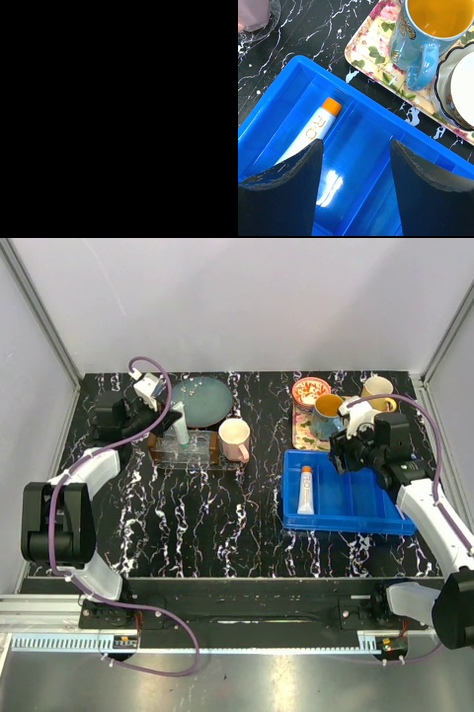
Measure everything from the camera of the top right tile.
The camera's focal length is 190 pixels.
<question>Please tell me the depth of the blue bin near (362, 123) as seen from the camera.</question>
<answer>Approximately 31.4 cm</answer>
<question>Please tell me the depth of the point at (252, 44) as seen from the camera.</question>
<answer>Approximately 33.0 cm</answer>
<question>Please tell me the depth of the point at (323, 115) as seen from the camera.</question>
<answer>Approximately 28.2 cm</answer>
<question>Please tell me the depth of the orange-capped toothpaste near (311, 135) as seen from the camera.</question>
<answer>Approximately 28.0 cm</answer>
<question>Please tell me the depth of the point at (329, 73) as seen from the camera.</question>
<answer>Approximately 24.0 cm</answer>
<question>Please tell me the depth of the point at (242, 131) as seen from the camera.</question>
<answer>Approximately 22.8 cm</answer>
